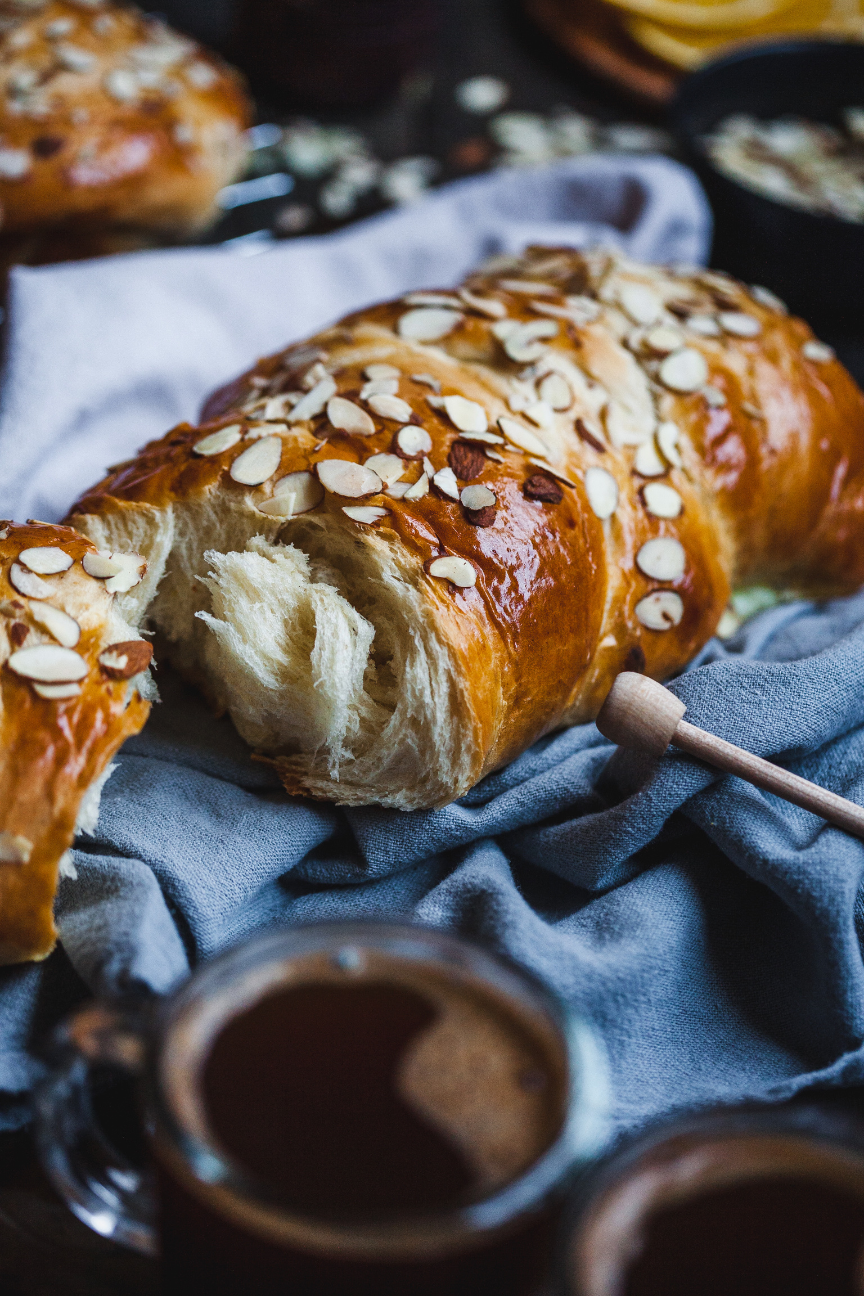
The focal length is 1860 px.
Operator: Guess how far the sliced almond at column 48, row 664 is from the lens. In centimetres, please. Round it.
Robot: 42 cm
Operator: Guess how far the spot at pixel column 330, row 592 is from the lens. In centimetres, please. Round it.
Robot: 46 cm
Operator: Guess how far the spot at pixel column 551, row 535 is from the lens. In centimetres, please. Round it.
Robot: 47 cm
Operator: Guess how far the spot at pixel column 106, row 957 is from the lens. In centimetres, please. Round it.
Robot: 41 cm
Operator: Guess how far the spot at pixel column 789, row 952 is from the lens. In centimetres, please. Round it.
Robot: 45 cm
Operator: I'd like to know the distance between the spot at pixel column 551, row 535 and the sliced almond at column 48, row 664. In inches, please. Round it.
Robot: 5 in
